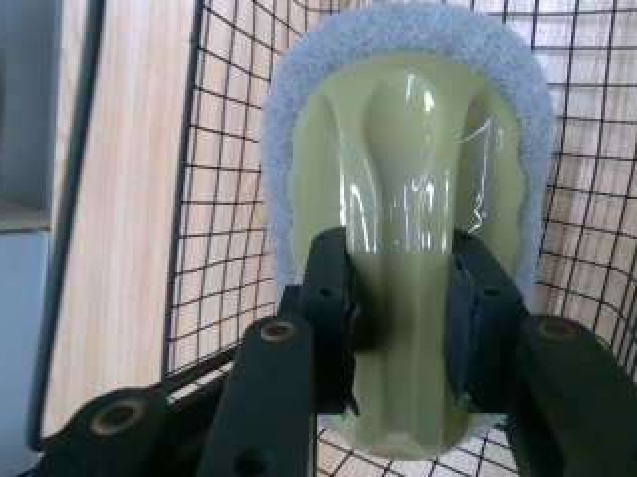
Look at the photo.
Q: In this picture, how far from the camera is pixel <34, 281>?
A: about 125.8cm
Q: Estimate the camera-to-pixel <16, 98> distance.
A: about 139.0cm
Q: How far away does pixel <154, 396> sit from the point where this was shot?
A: about 6.3cm
